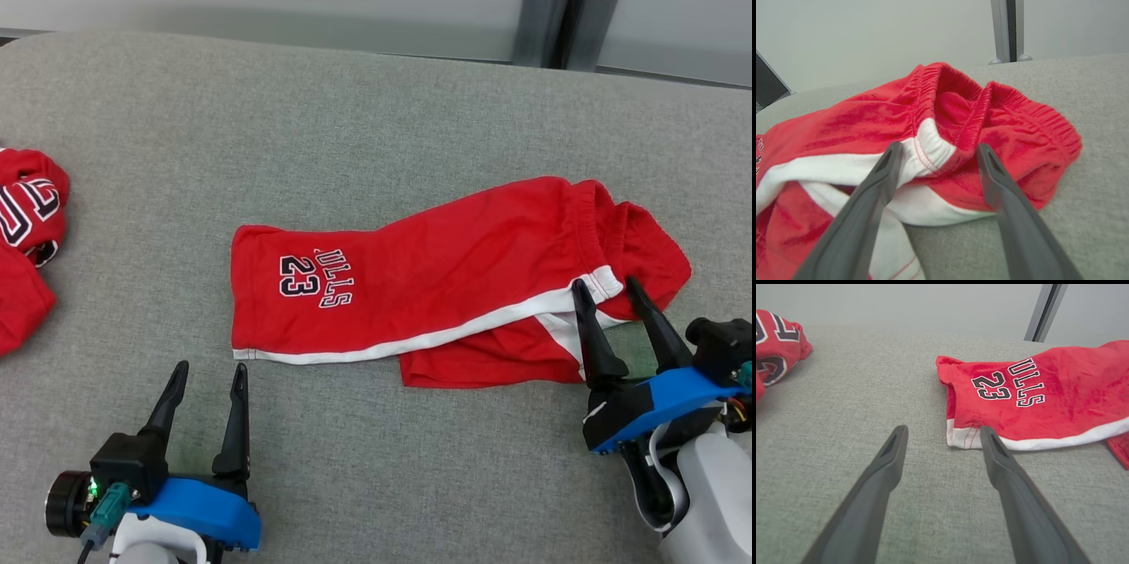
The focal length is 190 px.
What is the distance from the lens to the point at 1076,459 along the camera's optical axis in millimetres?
139

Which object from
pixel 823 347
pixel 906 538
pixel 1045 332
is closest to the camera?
pixel 906 538

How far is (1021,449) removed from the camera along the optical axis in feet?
0.456

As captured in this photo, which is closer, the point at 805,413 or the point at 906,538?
the point at 906,538

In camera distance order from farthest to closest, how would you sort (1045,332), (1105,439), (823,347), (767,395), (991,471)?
1. (1045,332)
2. (823,347)
3. (767,395)
4. (1105,439)
5. (991,471)

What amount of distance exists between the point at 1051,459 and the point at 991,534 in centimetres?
7.2

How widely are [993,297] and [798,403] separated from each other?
0.573m

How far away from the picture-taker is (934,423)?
160 mm

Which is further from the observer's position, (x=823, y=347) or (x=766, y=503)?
(x=823, y=347)

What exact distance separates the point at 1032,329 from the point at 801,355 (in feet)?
2.048

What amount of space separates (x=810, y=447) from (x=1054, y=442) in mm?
181

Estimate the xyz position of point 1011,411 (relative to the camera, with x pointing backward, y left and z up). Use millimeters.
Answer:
(-165, -61, 11)

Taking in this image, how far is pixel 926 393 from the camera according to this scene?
0.187 meters

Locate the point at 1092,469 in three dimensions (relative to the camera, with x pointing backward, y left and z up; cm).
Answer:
(-13.3, -11.1, -3.4)

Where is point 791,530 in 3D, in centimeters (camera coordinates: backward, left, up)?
(-10.6, 8.4, -5.9)

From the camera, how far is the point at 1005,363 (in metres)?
0.189

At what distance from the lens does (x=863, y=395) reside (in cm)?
18.2

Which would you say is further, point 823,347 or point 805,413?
point 823,347

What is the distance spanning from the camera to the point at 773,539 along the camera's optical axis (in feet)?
0.336

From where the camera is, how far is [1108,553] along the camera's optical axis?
100 millimetres

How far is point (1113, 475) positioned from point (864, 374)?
0.793 ft

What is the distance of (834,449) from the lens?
0.140m

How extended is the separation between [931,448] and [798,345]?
0.189 m
